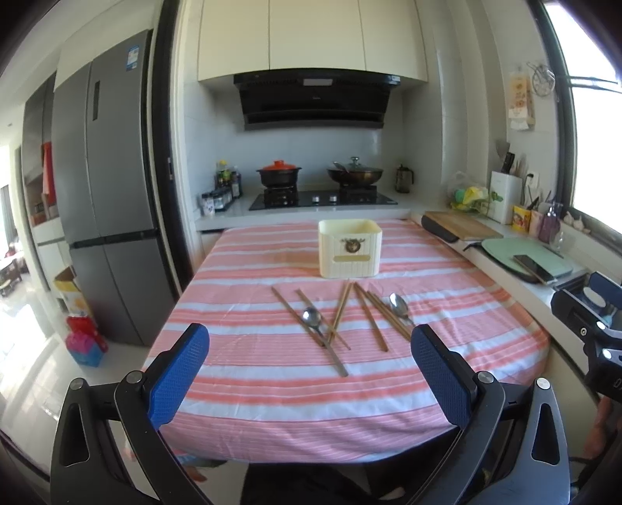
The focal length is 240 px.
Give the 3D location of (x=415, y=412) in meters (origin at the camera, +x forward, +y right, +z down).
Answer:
(0.273, 0.157, 0.229)

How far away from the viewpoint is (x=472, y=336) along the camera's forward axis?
0.388 meters

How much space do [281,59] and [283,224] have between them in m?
0.862

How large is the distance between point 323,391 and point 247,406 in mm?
116

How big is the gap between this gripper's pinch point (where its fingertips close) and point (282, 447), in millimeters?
257

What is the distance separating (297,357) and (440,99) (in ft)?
4.409

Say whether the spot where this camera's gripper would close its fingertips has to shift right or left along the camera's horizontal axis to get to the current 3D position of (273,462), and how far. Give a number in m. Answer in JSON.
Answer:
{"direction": "left", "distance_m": 0.049}

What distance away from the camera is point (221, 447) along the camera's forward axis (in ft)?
0.794

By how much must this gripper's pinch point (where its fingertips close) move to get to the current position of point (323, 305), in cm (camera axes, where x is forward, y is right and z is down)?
(39.8, 3.3, 7.4)

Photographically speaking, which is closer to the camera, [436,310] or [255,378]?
[255,378]

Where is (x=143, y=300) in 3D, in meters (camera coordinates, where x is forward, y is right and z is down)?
(1.117, -0.938, 0.247)

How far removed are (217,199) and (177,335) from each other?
842 millimetres

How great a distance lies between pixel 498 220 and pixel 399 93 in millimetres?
1086

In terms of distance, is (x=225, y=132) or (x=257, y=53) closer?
(x=257, y=53)

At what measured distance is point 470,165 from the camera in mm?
1033

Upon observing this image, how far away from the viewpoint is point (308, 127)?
1.402 meters

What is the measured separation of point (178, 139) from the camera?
809 mm

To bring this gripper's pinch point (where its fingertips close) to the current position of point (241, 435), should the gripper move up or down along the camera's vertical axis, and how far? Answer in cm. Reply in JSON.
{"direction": "down", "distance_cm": 21.3}

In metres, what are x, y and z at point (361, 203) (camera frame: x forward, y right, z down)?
(1.184, 0.268, -0.273)

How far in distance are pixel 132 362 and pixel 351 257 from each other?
5.035 ft

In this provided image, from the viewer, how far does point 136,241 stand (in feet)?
3.198

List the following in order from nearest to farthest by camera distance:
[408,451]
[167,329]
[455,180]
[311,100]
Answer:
[408,451] < [167,329] < [455,180] < [311,100]

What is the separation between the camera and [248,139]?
1.399 m

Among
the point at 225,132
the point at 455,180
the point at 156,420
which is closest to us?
the point at 156,420

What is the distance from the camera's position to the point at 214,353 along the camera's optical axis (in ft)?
1.294

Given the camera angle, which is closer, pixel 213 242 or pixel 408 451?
pixel 408 451

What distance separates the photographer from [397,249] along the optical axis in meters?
0.782
